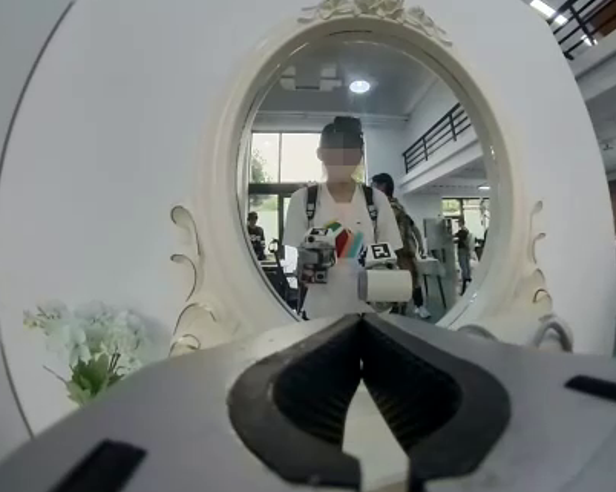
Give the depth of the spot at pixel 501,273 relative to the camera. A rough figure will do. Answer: The spot at pixel 501,273 appears at a camera distance of 30cm.
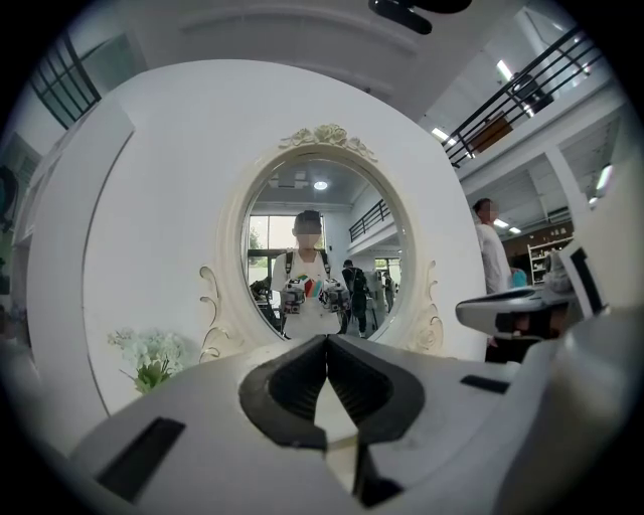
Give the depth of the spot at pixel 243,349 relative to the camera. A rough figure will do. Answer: The spot at pixel 243,349 appears at a camera distance of 27cm.
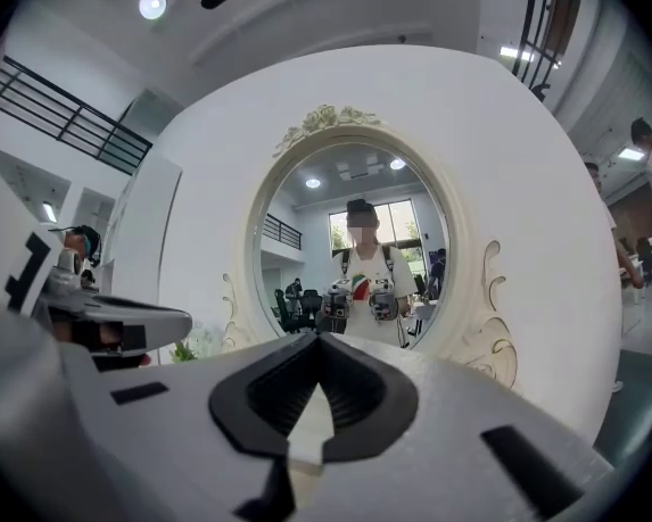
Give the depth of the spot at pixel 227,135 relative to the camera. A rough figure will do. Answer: The spot at pixel 227,135 appears at a camera distance of 61cm.
